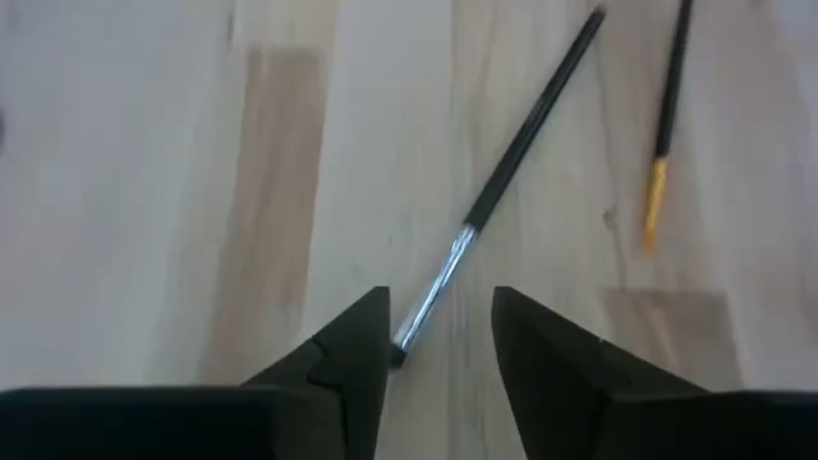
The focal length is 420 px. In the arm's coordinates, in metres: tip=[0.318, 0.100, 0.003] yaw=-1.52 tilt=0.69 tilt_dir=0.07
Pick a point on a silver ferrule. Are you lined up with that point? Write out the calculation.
Silver ferrule: pixel (441, 279)
Going straight down, the gripper lands at: (446, 315)
Error right in the image ≈ -0.001 m
Error up in the image ≈ 0.011 m
Image right, in the arm's axes = (cos(yaw), sin(yaw)) = (cos(-1.52), sin(-1.52)) = (0.051, -0.999)
Image up, in the arm's axes = (-sin(yaw), cos(yaw)) = (0.999, 0.051)
Move = error right × image right + error up × image up = -0.001 × (0.051, -0.999) + 0.011 × (0.999, 0.051) = (0.011, 0.002) m
Target = tip + move = (0.318, 0.100) + (0.011, 0.002) = (0.329, 0.102) m
Distance to move = √(0.011² + 0.002²) = 0.011 m
Lined up (within 0.02 m)? 0.011 < 0.02, so yes
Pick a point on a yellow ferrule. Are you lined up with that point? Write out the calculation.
Yellow ferrule: pixel (657, 189)
Going straight down, the gripper lands at: (446, 315)
Error right in the image ≈ 0.073 m
Error up in the image ≈ 0.042 m
Image right, in the arm's axes = (cos(yaw), sin(yaw)) = (cos(-1.52), sin(-1.52)) = (0.051, -0.999)
Image up, in the arm's axes = (-sin(yaw), cos(yaw)) = (0.999, 0.051)
Move = error right × image right + error up × image up = 0.073 × (0.051, -0.999) + 0.042 × (0.999, 0.051) = (0.046, -0.071) m
Target = tip + move = (0.318, 0.100) + (0.046, -0.071) = (0.364, 0.029) m
Distance to move = √(0.046² + (-0.071)²) = 0.085 m
Lined up (within 0.02 m)? 0.085 ≥ 0.02, so no
